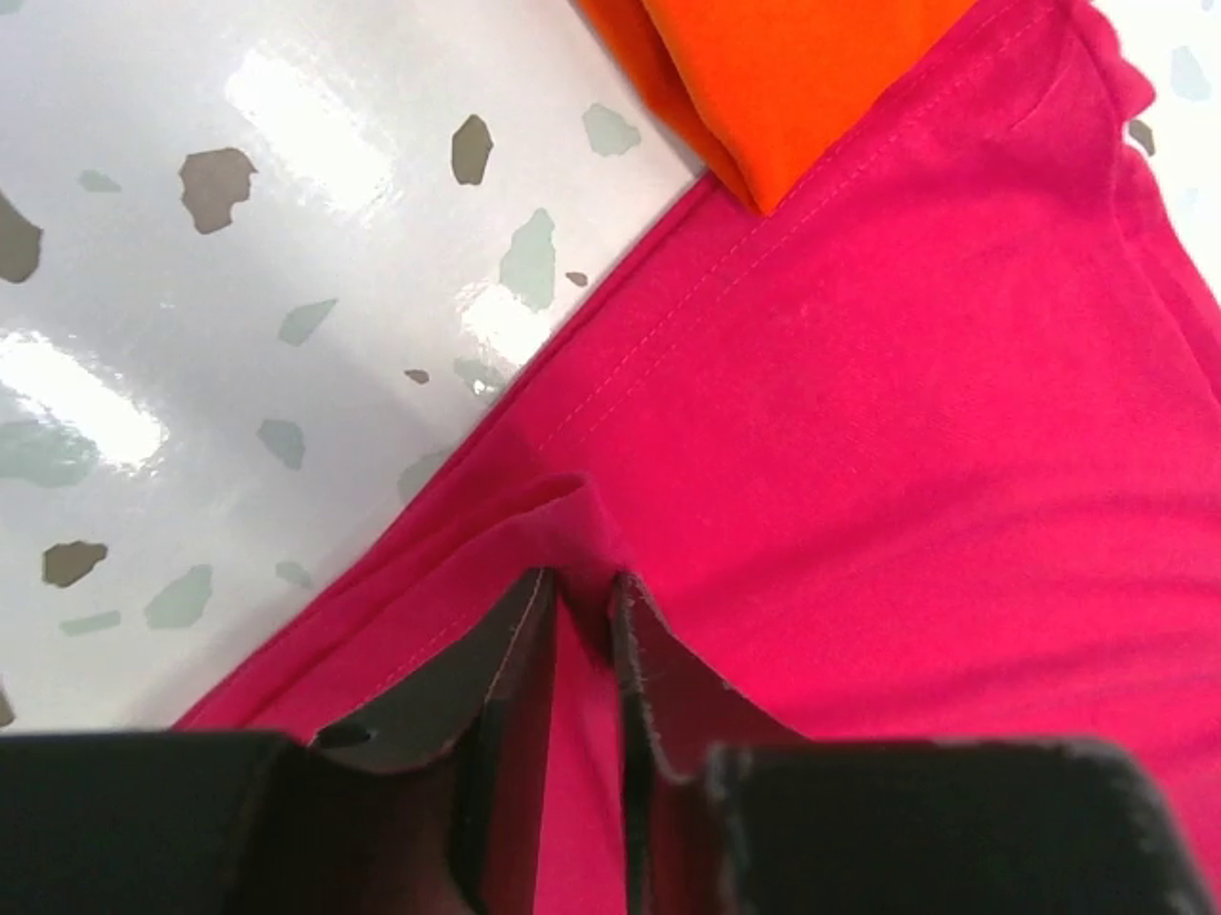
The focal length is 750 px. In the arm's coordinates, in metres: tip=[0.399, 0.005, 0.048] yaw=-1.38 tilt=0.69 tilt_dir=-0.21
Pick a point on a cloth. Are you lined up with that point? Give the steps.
Cloth: pixel (888, 427)
Going straight down, the gripper lands at: (558, 555)
Gap right in the picture ≈ 0.097 m
Gap up in the picture ≈ 0.022 m
Picture right, in the arm's axes = (cos(yaw), sin(yaw)) = (cos(-1.38), sin(-1.38)) = (0.190, -0.982)
Picture up, in the arm's axes = (-sin(yaw), cos(yaw)) = (0.982, 0.190)
Move = gap right × picture right + gap up × picture up = 0.097 × (0.190, -0.982) + 0.022 × (0.982, 0.190) = (0.040, -0.091) m
Goal = tip + move = (0.399, 0.005) + (0.040, -0.091) = (0.439, -0.086) m
Distance to move = √(0.040² + (-0.091)²) = 0.099 m
Lined up (within 0.02 m)? 0.099 ≥ 0.02, so no
